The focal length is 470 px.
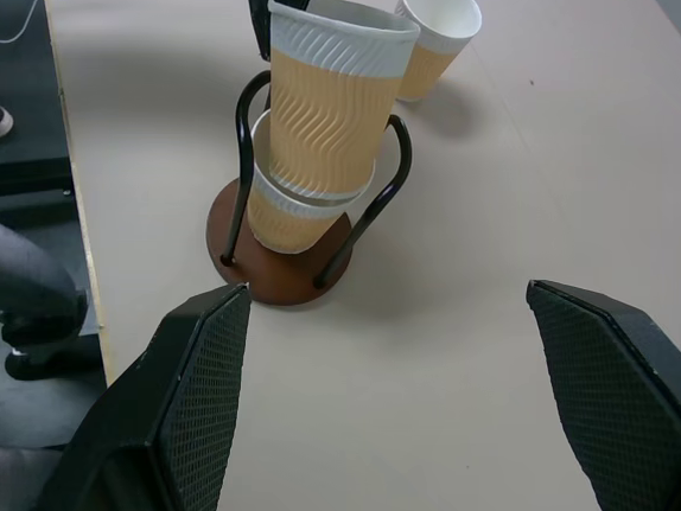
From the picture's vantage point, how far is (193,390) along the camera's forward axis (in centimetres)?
6.9

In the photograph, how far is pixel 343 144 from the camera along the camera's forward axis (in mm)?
218

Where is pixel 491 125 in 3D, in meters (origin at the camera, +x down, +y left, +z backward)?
(-0.130, -0.151, -0.463)

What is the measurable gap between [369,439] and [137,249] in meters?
0.198

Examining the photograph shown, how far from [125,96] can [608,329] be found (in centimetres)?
36.6

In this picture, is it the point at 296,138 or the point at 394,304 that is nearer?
the point at 296,138

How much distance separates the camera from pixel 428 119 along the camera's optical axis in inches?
17.25

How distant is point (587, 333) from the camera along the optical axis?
8.1 cm

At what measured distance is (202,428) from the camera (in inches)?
2.83

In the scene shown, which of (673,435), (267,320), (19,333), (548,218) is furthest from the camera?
(19,333)

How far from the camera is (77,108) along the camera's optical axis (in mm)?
332

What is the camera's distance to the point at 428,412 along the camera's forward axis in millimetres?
327

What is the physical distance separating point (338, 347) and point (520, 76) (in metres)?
0.377

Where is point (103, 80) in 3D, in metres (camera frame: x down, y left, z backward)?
(-0.133, 0.179, -0.348)

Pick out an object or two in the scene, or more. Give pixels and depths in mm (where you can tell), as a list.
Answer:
- wire cup holder (277,261)
- paper cup (329,100): 200 mm

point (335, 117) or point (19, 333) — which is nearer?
point (335, 117)

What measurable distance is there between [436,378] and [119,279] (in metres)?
0.227

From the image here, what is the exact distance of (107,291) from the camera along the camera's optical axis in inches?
11.52
